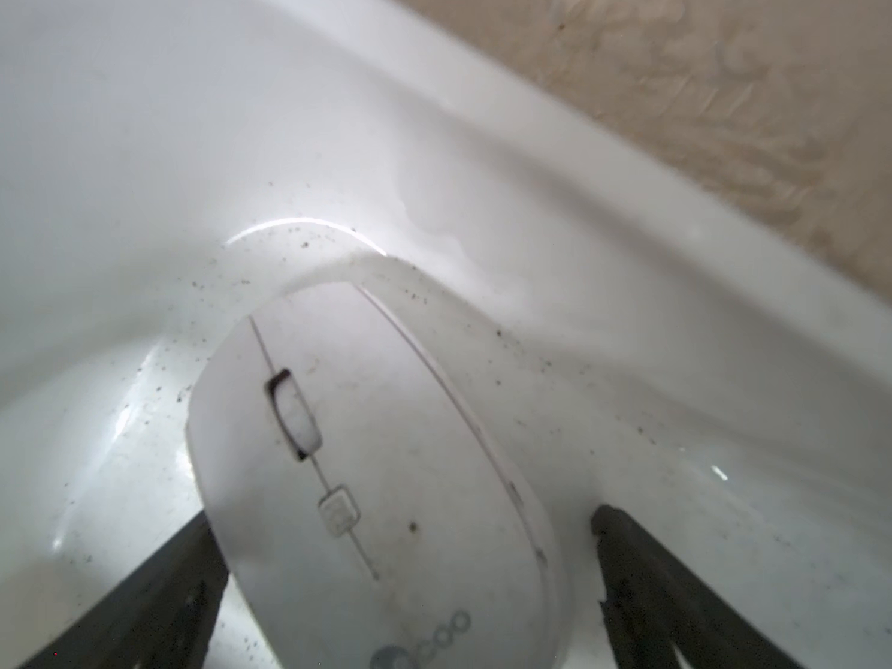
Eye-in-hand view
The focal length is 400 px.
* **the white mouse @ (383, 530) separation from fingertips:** 1 in
